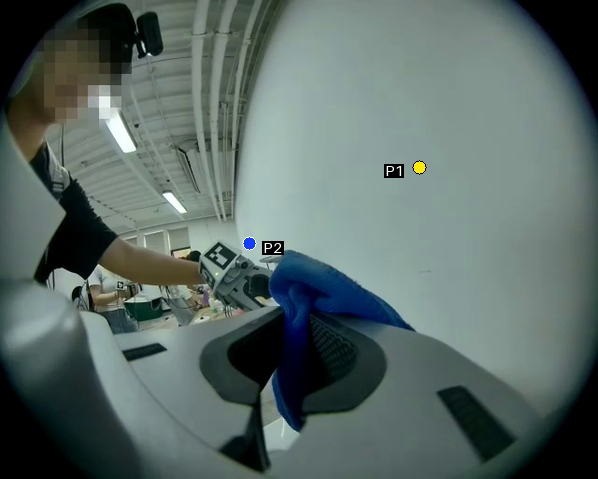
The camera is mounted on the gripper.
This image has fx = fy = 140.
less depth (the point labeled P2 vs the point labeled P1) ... The point labeled P1.
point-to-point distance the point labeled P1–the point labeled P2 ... 2142mm.
